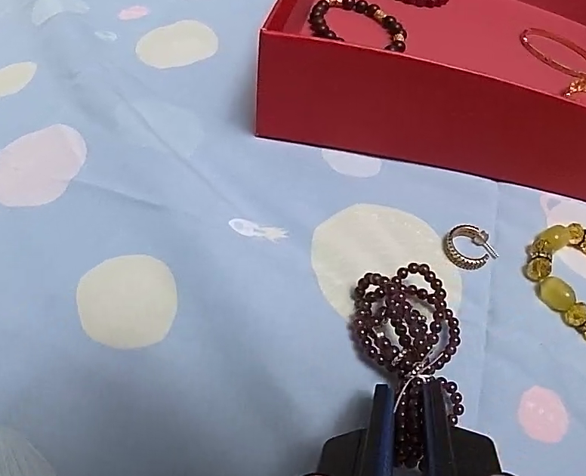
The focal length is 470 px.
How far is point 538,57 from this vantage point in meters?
0.261

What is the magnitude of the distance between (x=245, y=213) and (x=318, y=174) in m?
0.033

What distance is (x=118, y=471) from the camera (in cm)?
10.9

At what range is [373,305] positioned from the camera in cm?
14.1

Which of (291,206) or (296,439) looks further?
(291,206)

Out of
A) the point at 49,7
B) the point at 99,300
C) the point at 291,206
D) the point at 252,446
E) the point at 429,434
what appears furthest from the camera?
the point at 49,7

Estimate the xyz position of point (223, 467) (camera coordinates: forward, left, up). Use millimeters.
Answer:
(113, 21, -60)

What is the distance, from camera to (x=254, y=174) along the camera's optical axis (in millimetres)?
176

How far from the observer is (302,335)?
13.8 centimetres

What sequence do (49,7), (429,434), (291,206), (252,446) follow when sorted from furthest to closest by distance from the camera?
(49,7), (291,206), (252,446), (429,434)

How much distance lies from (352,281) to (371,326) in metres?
0.019

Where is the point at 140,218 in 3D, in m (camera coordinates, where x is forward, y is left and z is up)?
(0.160, 0.055, 0.007)

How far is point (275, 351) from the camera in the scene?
134 millimetres

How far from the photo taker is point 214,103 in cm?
20.0

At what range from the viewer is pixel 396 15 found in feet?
0.884

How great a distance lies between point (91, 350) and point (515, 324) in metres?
0.139

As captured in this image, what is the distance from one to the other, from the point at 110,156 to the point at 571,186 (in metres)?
0.195

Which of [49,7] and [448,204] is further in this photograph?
[49,7]

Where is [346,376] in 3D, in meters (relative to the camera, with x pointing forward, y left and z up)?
(0.131, -0.015, -0.040)

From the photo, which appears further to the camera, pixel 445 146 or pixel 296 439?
pixel 445 146

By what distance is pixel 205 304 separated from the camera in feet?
0.467

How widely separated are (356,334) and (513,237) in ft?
0.255

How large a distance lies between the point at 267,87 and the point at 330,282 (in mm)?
75
